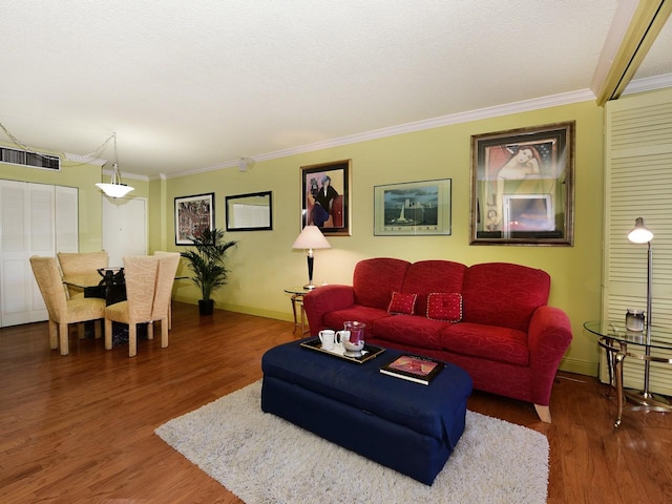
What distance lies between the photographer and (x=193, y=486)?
162 centimetres

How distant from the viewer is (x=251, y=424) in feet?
7.01

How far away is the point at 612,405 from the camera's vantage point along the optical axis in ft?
7.82

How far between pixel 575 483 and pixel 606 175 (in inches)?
90.8

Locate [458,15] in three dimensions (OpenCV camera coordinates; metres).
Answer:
(0.73, -1.41, 1.93)

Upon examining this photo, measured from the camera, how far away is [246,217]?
5.36 metres

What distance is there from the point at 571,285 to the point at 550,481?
191 cm

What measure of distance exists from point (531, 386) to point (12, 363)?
15.1 feet

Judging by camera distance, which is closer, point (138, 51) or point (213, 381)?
point (138, 51)

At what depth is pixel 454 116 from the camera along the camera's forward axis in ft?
11.3

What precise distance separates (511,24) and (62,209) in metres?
6.09

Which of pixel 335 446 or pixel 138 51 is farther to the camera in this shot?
pixel 138 51

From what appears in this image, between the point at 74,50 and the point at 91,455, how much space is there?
264 centimetres

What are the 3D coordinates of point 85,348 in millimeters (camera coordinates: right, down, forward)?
(-2833, 1087, 3670)

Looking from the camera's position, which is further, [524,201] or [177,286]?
[177,286]

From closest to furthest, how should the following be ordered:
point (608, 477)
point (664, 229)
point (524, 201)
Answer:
point (608, 477) → point (664, 229) → point (524, 201)

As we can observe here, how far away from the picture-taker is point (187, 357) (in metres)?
3.38

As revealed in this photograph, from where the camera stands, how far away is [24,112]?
3.38 m

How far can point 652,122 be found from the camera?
2484 mm

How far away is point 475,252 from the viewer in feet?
11.2

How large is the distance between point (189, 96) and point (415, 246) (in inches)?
109

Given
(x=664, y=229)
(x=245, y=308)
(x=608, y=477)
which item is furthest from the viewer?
(x=245, y=308)

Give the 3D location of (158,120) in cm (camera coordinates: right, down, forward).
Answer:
(-196, -145, 358)
